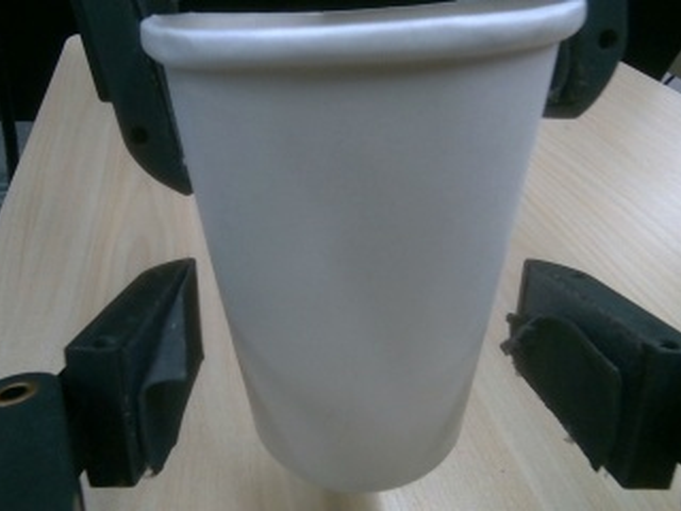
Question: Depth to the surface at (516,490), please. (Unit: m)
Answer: 0.154 metres

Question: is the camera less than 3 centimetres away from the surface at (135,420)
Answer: No

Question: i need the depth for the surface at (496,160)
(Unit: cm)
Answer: 6.7 centimetres

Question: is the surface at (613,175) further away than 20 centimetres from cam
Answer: Yes

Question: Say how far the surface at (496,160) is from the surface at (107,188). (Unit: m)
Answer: 0.230 metres

